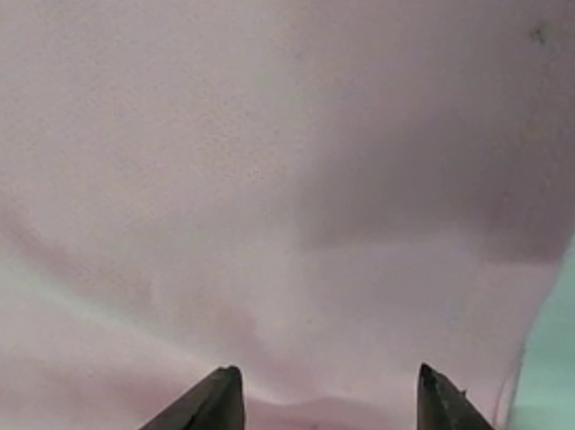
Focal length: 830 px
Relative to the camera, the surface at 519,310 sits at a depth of 184 mm.
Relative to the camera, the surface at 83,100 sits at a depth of 163 mm.
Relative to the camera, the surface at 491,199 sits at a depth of 167 mm.
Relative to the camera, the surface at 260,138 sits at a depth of 164 mm.
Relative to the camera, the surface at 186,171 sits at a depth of 171 mm.
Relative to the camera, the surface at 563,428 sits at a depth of 208 mm.
